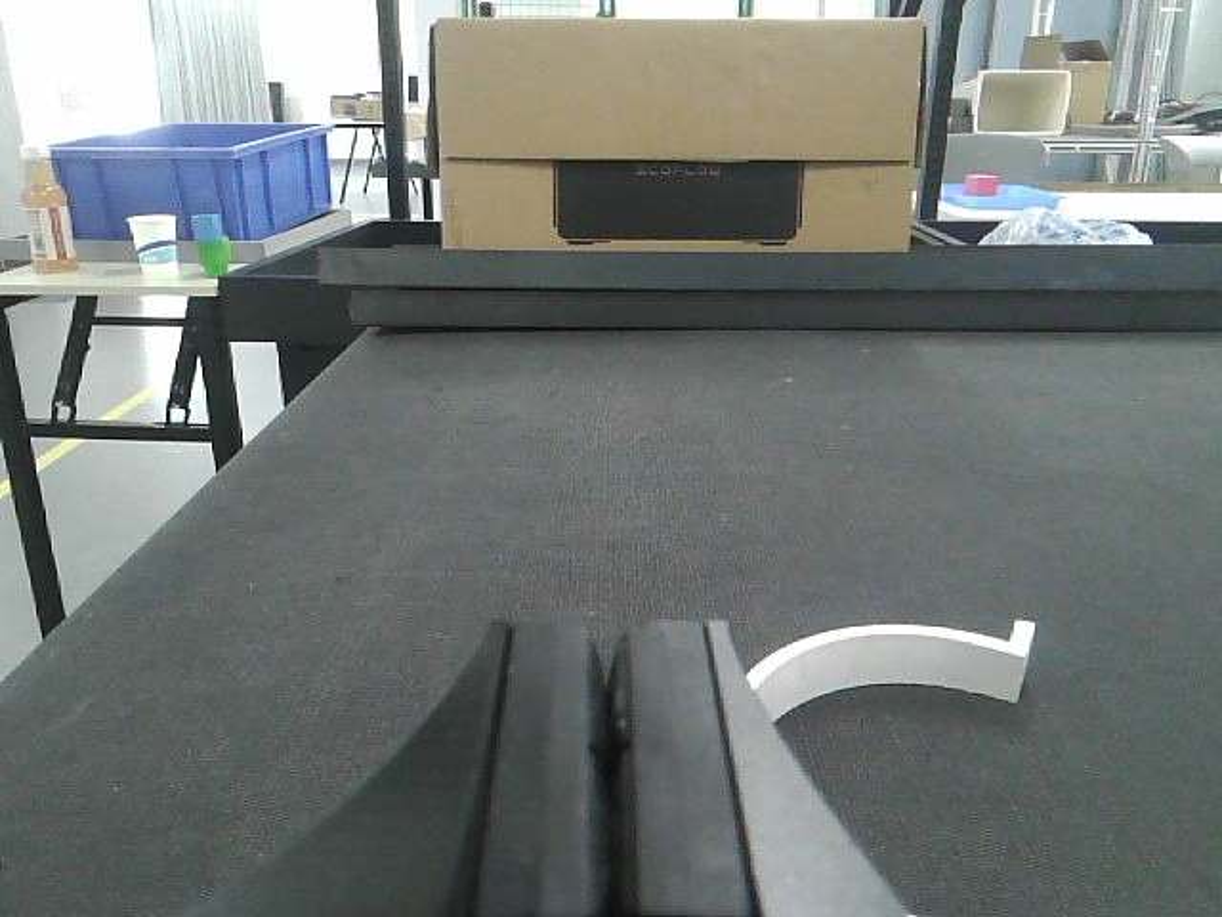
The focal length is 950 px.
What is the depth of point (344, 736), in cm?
35.8
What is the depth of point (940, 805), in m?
0.324
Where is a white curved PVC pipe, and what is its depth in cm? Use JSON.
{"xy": [881, 654], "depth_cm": 38.4}
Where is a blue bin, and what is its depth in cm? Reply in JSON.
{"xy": [260, 176], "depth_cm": 150.7}
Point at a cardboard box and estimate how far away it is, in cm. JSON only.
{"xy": [638, 134], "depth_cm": 89.8}
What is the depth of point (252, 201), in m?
1.476
